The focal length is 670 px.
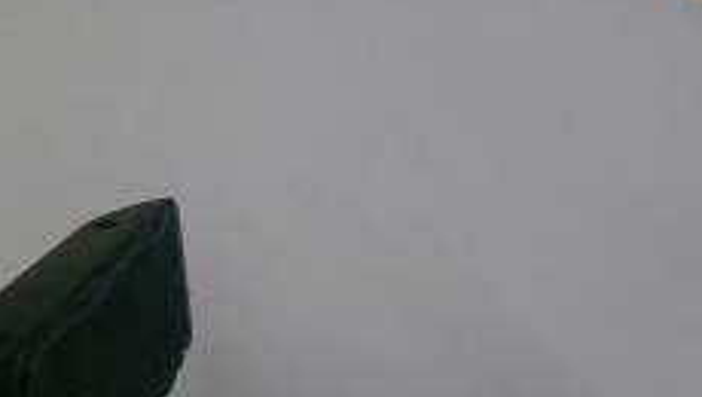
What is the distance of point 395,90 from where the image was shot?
0.234 metres

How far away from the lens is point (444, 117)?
0.232 m

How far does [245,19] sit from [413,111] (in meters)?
0.067

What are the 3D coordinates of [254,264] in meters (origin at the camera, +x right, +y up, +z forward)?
(-0.024, -0.017, 0.173)

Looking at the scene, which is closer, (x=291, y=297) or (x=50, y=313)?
(x=50, y=313)

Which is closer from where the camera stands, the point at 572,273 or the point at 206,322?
the point at 206,322

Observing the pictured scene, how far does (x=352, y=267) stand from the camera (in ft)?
0.592

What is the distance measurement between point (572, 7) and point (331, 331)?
225 millimetres

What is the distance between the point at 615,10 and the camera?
0.326 meters

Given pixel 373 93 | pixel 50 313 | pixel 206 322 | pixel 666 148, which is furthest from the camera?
pixel 666 148

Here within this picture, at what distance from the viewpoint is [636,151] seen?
9.91 inches

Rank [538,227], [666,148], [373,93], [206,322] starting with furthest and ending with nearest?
[666,148]
[373,93]
[538,227]
[206,322]

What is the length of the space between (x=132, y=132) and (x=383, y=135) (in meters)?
0.076

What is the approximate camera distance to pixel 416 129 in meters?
0.223

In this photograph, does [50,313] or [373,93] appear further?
[373,93]

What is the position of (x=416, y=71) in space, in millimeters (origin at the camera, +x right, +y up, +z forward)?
(25, 47, 244)

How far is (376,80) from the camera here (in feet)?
0.768

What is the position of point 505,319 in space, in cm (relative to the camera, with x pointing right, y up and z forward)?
(4.3, -3.4, 18.2)

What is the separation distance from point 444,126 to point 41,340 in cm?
18.0

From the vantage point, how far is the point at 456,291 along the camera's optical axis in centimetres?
18.4

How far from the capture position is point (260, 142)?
0.201 m

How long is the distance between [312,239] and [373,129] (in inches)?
2.02

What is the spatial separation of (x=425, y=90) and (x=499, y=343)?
0.330 ft
